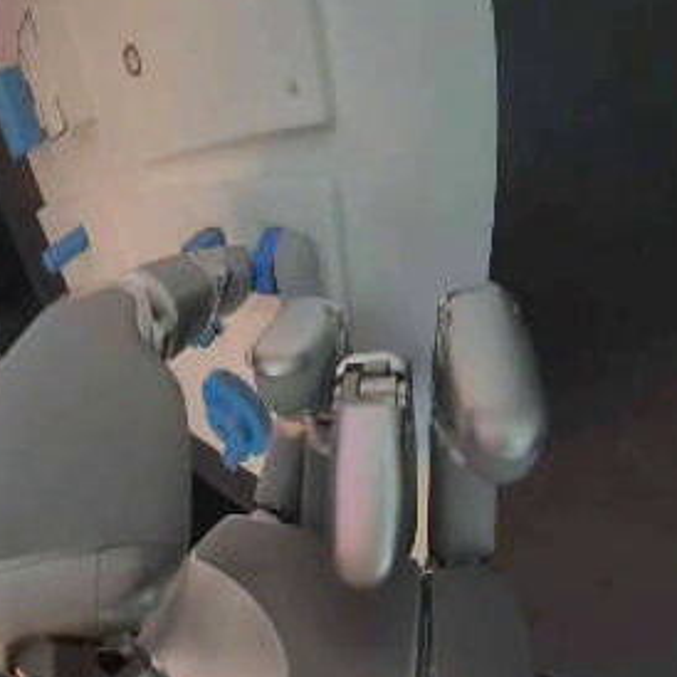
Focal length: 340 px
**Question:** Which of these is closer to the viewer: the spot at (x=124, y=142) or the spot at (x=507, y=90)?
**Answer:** The spot at (x=507, y=90)

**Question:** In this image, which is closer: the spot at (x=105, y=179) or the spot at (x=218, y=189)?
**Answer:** The spot at (x=218, y=189)

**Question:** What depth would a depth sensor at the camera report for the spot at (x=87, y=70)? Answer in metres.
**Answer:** Around 0.124m

